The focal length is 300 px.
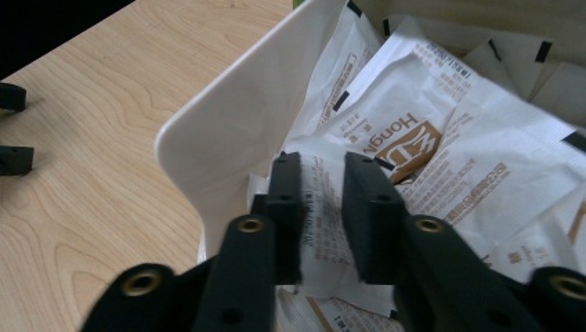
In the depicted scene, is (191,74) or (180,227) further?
(191,74)

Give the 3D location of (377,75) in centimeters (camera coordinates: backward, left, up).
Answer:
(-11.4, -3.2, 3.4)

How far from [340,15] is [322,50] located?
1.5cm

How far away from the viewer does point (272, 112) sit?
11.7 centimetres

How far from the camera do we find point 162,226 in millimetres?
198

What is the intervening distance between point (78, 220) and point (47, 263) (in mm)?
31

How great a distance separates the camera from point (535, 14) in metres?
0.107

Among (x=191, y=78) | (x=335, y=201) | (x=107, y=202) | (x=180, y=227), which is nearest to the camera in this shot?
(x=335, y=201)

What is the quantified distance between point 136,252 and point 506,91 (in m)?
0.212

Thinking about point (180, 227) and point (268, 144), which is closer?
point (268, 144)

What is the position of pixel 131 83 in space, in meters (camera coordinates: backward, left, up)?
(-0.292, 0.157, 0.080)

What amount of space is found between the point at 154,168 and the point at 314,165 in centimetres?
16.7

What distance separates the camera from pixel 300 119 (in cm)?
13.0

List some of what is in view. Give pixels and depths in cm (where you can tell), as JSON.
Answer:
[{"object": "white box", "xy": [228, 132], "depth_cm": 10.4}, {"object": "sachet", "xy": [325, 228]}]

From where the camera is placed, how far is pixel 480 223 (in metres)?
0.094

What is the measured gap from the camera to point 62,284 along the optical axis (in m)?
0.186

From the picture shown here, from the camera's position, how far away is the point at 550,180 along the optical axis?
8.1 centimetres

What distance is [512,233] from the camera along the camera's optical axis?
86 mm
